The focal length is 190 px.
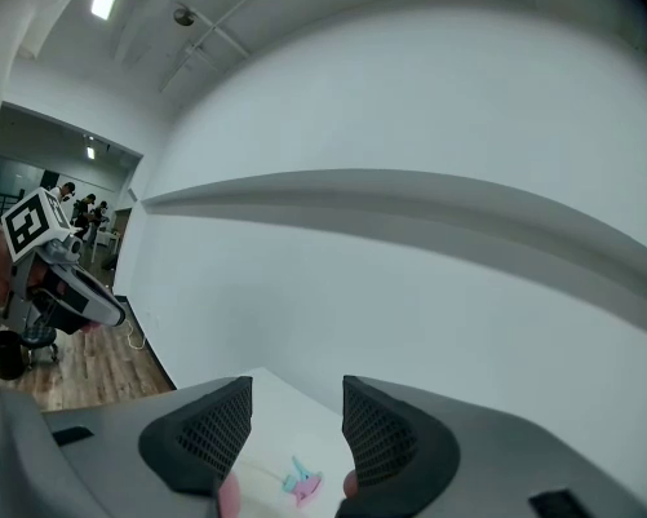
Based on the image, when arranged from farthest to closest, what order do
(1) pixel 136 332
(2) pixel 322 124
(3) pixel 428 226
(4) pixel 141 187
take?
(4) pixel 141 187
(1) pixel 136 332
(2) pixel 322 124
(3) pixel 428 226

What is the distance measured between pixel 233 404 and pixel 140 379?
5.890 ft

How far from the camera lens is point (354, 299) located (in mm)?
619

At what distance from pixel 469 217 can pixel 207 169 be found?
130.6cm

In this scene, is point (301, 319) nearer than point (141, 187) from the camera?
Yes

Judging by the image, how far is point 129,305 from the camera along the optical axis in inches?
74.01

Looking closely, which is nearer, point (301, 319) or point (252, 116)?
point (301, 319)

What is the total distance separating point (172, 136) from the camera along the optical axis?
1.96 metres

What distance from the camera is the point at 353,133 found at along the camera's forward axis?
595 millimetres

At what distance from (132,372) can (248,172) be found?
1728 mm

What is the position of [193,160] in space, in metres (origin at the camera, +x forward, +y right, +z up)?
(1.226, -0.949, 0.772)

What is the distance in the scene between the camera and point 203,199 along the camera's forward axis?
1.29 m

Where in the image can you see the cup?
(226, 500)

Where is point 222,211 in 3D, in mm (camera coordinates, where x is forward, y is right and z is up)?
(1110, -612, 309)

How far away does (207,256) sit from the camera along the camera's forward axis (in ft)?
3.54

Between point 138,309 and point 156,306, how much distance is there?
2.311 feet

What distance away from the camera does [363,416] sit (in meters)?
0.09

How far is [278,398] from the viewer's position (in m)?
0.49
